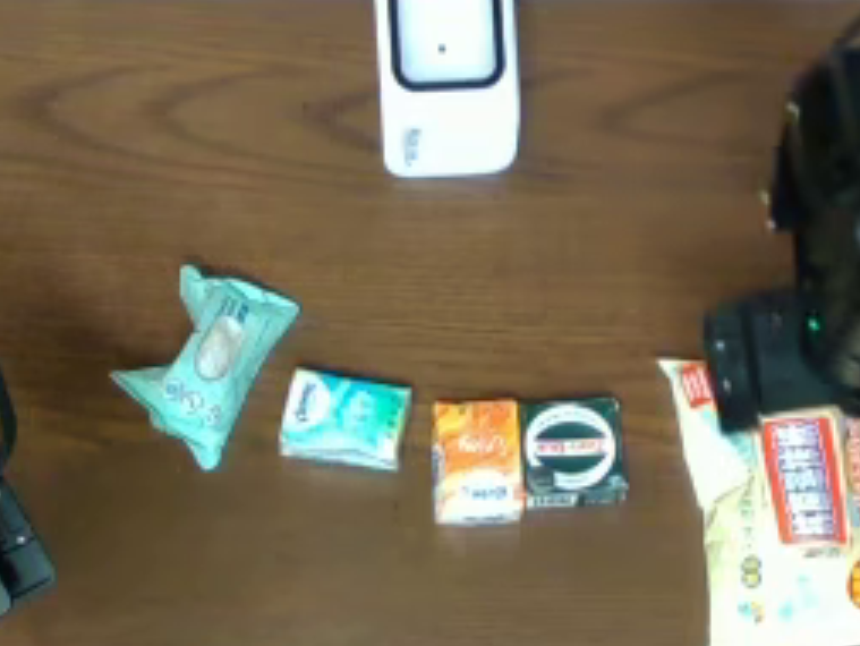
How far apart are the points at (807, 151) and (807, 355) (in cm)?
10.8
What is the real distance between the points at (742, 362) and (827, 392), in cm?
4.9
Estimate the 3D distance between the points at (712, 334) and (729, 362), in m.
0.017
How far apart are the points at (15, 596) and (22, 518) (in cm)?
3.1
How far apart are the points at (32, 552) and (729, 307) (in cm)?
39.2
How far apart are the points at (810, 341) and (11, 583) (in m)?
0.397
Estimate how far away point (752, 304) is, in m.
0.785
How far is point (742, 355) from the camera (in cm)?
80.2
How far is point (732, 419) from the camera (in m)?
0.803
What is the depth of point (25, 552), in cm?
61.6
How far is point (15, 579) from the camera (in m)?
0.617
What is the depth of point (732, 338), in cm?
80.4
